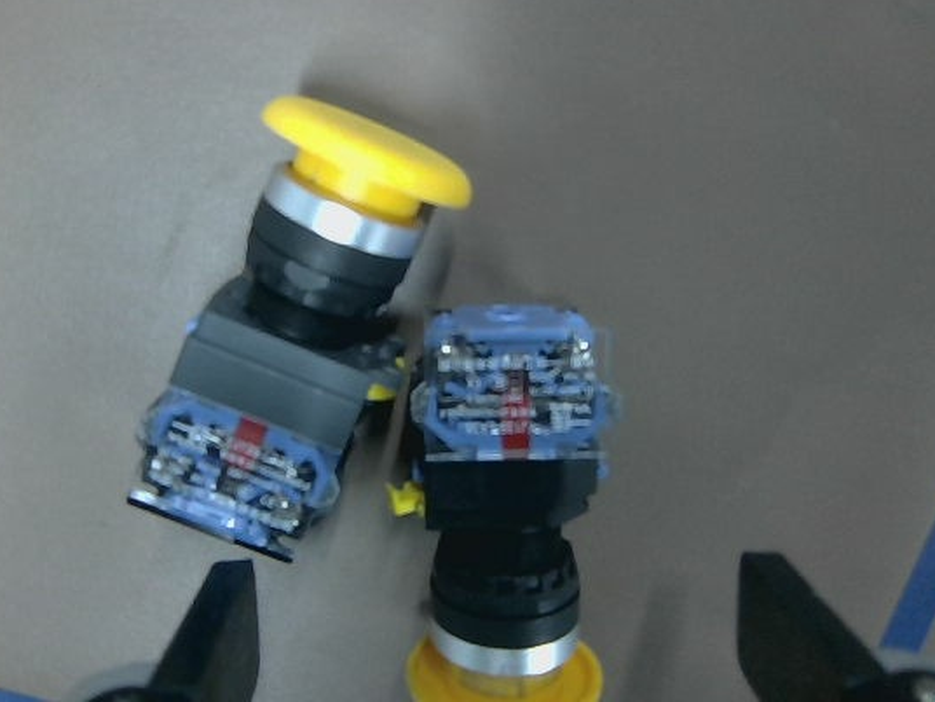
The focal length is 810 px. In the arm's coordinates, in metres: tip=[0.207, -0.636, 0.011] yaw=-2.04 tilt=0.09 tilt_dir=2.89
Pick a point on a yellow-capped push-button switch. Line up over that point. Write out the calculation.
Yellow-capped push-button switch: pixel (351, 159)
Where the gripper would land: (490, 575)
Offset right in the picture ≈ -0.025 m
Offset up in the picture ≈ 0.081 m
Picture right, in the arm's axes = (cos(yaw), sin(yaw)) = (cos(-2.04), sin(-2.04)) = (-0.452, -0.892)
Picture up, in the arm's axes = (-sin(yaw), cos(yaw)) = (0.892, -0.452)
Move = offset right * picture right + offset up * picture up = -0.025 * (-0.452, -0.892) + 0.081 * (0.892, -0.452) = (0.084, -0.014) m
Goal = tip + move = (0.207, -0.636) + (0.084, -0.014) = (0.291, -0.650) m
Distance to move = sqrt(0.084^2 + (-0.014)^2) = 0.085 m
Already lined up (within 0.02 m)? 0.085 >= 0.02, so no
